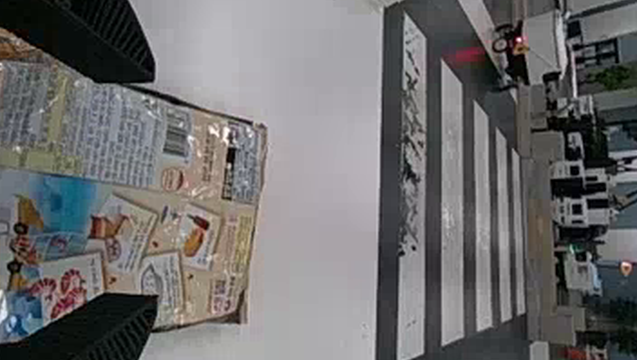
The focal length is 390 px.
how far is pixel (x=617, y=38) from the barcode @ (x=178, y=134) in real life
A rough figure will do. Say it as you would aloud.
Fifty-five feet.

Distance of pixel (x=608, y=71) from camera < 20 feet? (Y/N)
N.

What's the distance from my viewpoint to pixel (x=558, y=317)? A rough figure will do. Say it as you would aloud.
Eighteen feet.

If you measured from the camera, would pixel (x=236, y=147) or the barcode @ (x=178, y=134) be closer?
The barcode @ (x=178, y=134).

